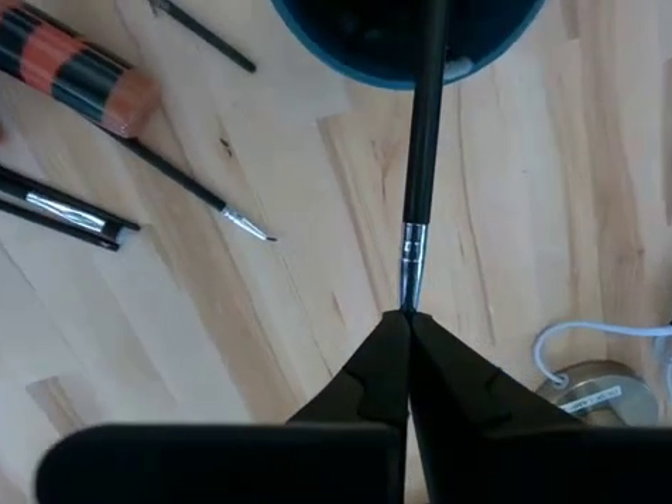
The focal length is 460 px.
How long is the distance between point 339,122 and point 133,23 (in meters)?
0.115

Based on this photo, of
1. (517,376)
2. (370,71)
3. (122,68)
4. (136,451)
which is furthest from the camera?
(517,376)

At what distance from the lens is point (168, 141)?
0.260 metres

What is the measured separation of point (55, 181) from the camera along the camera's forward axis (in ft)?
0.876

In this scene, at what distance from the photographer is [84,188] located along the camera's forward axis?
0.269 metres

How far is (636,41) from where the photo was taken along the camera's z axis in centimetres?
24.4

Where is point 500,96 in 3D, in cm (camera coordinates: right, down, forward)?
(9.3, -8.8, 25.4)

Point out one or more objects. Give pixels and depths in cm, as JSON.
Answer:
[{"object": "thin dark-handled brush", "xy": [422, 153], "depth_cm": 10.7}]

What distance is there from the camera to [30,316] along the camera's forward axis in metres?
0.300

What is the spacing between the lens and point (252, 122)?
25.7 cm

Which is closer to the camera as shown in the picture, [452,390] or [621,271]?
[452,390]

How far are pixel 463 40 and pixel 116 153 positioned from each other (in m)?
0.203

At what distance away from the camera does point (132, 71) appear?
22.6cm

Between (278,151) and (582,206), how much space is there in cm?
19.1

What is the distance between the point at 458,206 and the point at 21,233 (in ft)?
0.851

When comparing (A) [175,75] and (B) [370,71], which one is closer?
(B) [370,71]

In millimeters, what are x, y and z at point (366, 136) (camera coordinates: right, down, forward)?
(18, -66, 261)

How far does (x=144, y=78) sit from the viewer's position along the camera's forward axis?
0.229 metres
